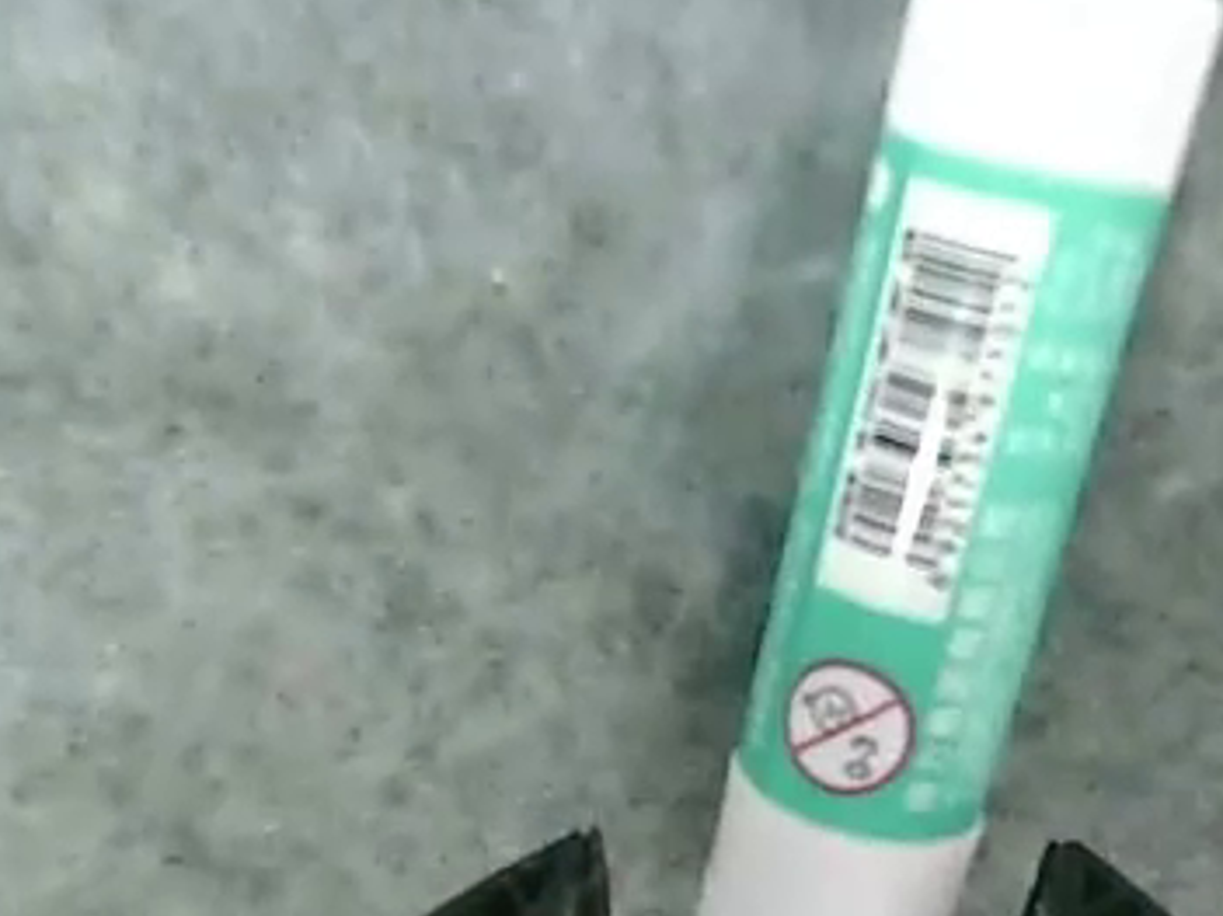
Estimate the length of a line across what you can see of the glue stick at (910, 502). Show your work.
Real size ≈ 2.0 cm
Endpoints: (803, 472), (1061, 546)
Size in the image = sqrt((1061 - 803)^2 + (546 - 472)^2) = 268 px
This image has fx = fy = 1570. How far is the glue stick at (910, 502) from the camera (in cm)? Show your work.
Distance from the camera = focal length * real size / size in the image = 1570 * 2.0 / 268 = 11.7 cm
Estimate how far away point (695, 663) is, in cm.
13.4
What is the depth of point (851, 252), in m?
0.121
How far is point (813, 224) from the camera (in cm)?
12.1
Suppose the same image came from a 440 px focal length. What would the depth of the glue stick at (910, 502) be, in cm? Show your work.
Distance from the camera = focal length * real size / size in the image = 440 * 2.0 / 268 = 3.3 cm
